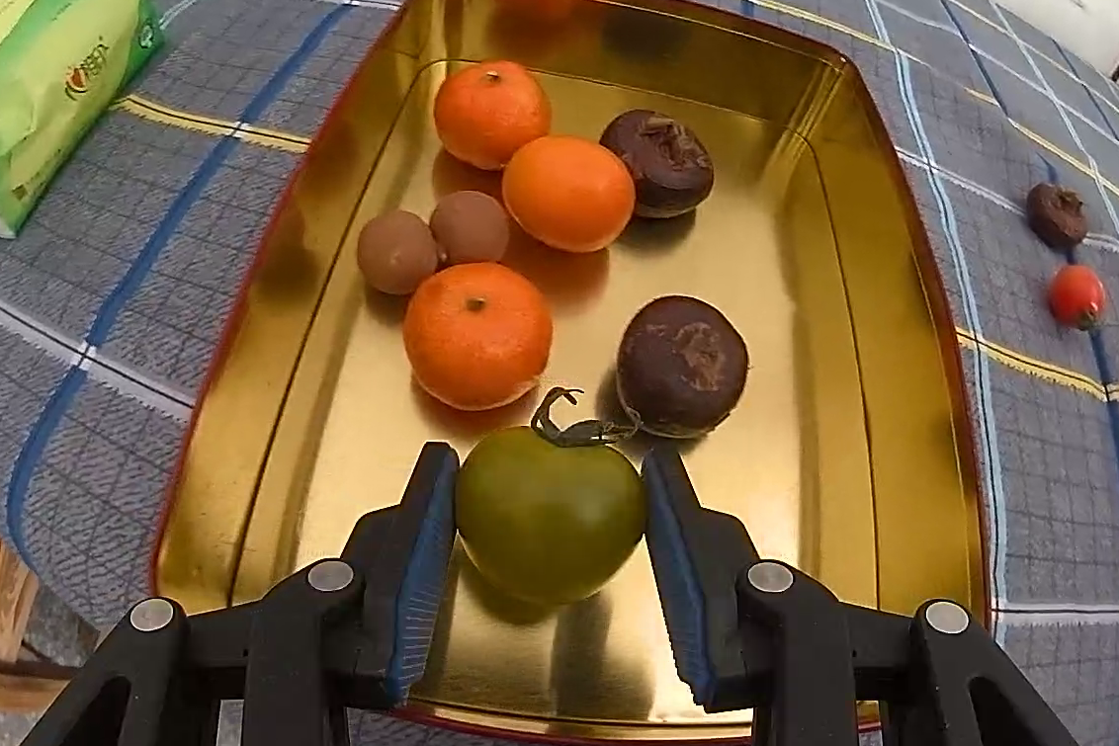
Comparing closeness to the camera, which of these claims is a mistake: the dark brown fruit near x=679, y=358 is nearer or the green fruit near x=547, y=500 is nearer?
The dark brown fruit is nearer.

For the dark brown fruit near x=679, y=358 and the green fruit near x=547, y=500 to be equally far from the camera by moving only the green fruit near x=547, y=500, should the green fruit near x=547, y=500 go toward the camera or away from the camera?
Away from the camera.

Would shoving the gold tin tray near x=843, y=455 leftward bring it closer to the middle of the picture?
Yes.

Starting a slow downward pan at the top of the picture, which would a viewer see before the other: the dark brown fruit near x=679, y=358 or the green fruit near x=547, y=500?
The dark brown fruit.

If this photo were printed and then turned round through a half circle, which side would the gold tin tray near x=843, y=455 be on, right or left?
Left.

